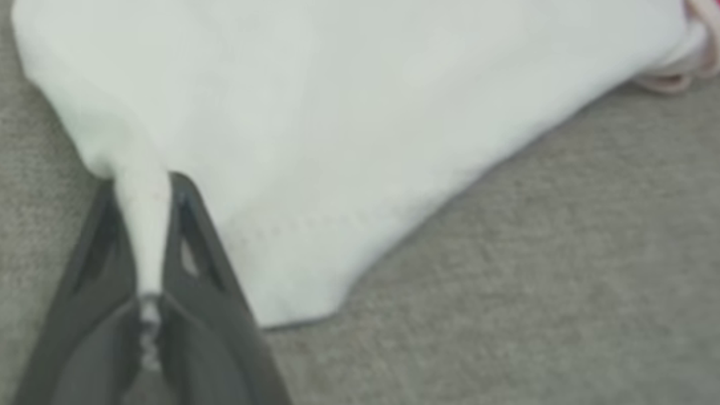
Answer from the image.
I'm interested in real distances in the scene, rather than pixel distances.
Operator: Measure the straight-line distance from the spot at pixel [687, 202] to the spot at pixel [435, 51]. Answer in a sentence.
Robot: That's roughly 5.2 cm.
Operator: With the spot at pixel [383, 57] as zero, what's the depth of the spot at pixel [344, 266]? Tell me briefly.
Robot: Close to -2.1 cm.
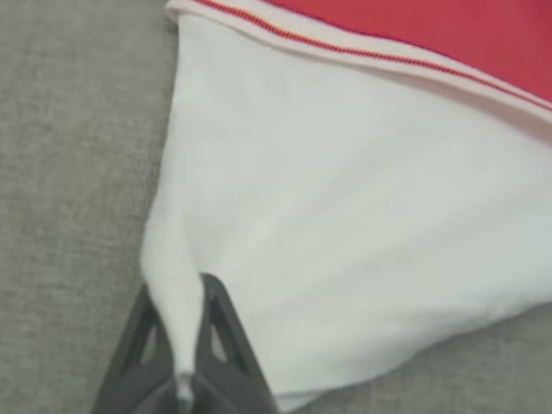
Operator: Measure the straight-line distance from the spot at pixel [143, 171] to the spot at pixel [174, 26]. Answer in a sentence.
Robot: That's roughly 5.6 cm.
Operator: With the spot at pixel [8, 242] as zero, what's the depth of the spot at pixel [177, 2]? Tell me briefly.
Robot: Close to 4.9 cm.
